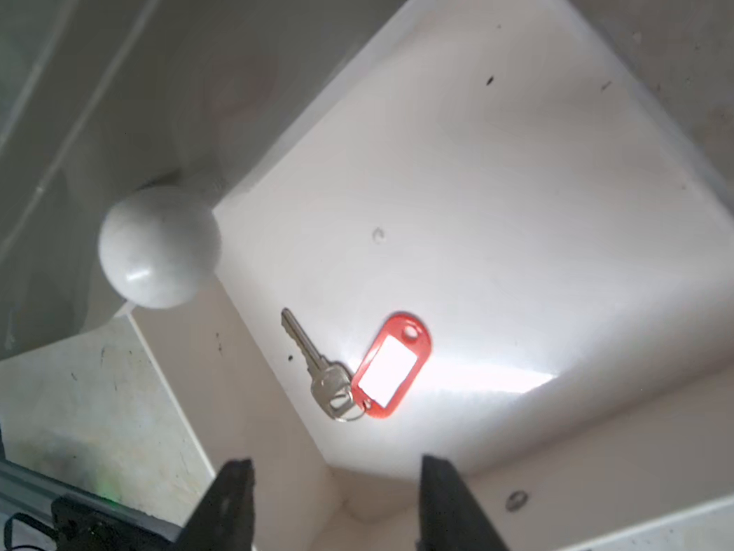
Q1. if the hand moves 10 centimetres straight ahead, does it still fall short of the open drawer at x=649, y=214
(Y/N)
A1. N

Q2. gripper has to go right for the open drawer at x=649, y=214? (Y/N)
A2. Y

Q3. am i left of the red-tag key at x=393, y=368
(Y/N)
A3. Y

Q4. From the fingertips, how far forward (along the gripper axis) is the red-tag key at x=393, y=368?
A4. 9.1 centimetres

